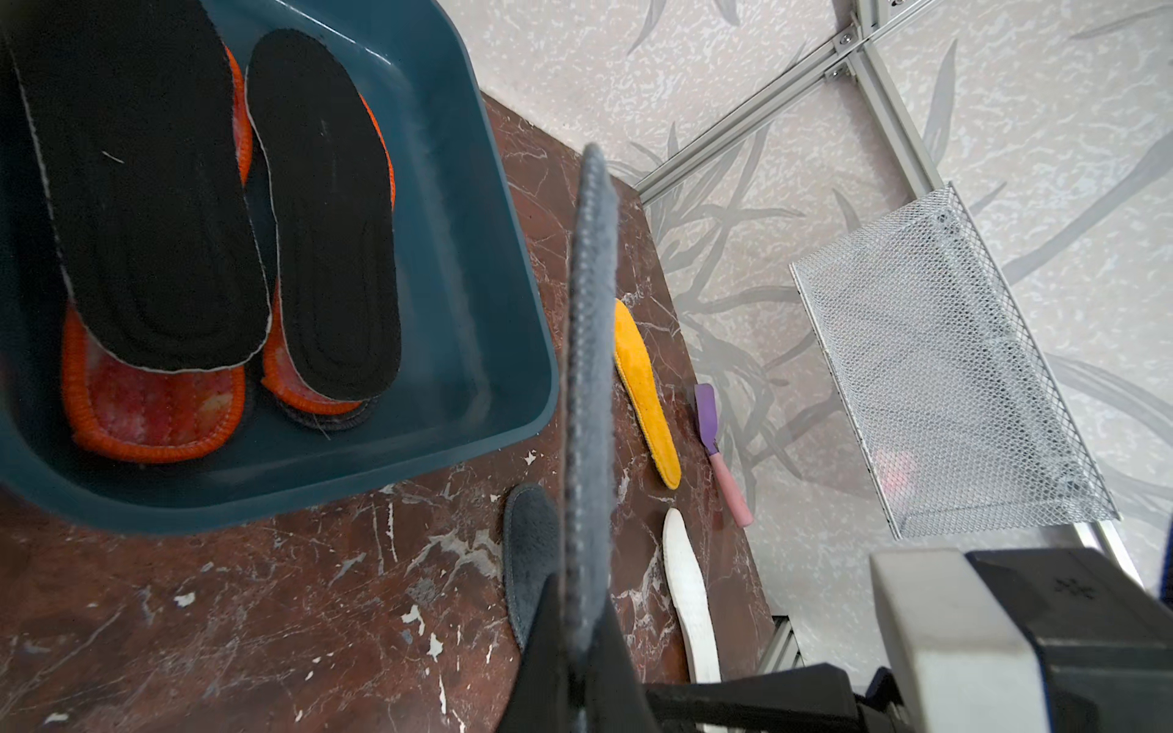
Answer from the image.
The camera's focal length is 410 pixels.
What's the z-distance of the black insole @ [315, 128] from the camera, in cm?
about 25.6 cm
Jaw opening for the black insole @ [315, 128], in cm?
about 7.3 cm
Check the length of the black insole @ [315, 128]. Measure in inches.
about 9.1 in
